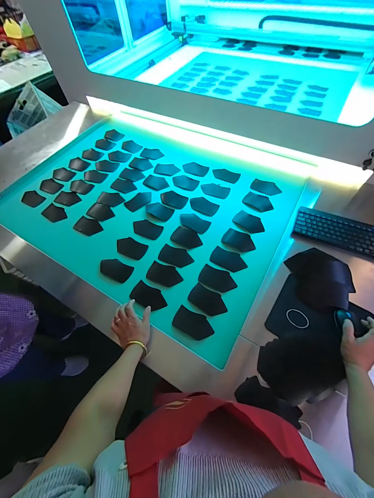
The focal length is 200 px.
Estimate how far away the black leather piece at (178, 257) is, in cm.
75.9
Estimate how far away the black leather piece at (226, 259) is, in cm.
73.7
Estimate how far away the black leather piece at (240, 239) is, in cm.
77.2
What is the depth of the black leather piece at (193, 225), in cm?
83.1
